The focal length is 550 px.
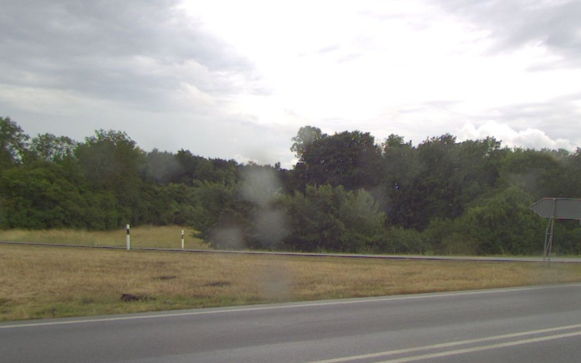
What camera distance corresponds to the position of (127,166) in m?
75.8

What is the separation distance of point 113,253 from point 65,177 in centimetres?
4854

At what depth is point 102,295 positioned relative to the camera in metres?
11.0

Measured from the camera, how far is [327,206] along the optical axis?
45.9 metres

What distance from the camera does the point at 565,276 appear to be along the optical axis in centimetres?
1563

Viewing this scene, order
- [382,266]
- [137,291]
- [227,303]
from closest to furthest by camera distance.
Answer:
[227,303] → [137,291] → [382,266]

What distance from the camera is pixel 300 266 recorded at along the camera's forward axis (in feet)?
56.0

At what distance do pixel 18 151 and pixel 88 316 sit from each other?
233 ft

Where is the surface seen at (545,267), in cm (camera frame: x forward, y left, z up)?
(1920, -904, -294)

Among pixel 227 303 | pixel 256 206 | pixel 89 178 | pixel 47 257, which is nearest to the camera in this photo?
pixel 227 303

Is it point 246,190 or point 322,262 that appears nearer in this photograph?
point 322,262

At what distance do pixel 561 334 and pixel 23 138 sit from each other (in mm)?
75937

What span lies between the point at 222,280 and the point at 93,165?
6408 centimetres

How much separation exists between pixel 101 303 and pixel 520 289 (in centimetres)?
912

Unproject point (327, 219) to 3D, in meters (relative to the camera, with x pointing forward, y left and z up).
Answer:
(43.94, -2.95, -2.98)

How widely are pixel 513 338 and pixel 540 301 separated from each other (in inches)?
154

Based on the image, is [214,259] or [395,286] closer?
[395,286]

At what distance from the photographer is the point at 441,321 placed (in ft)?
26.3

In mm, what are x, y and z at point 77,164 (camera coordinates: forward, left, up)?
(67656, 26209, 1864)

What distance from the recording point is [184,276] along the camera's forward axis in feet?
46.1

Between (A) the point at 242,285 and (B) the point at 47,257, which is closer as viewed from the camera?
(A) the point at 242,285

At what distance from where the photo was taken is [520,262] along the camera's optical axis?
21.1 meters

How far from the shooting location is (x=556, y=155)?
2014 inches
